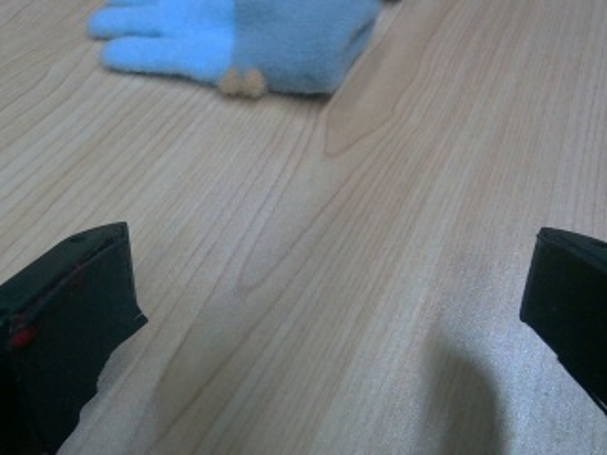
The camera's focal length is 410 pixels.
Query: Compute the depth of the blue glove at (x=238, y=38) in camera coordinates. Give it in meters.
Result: ~0.169 m
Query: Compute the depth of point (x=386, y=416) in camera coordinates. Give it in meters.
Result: ~0.101 m
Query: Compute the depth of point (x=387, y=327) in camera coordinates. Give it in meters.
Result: ~0.113 m
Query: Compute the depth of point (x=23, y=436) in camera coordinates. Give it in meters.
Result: ~0.061 m
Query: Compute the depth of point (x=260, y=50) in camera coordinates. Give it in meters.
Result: ~0.161 m
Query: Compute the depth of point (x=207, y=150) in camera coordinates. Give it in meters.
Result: ~0.149 m
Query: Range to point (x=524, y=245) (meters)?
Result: ~0.128 m
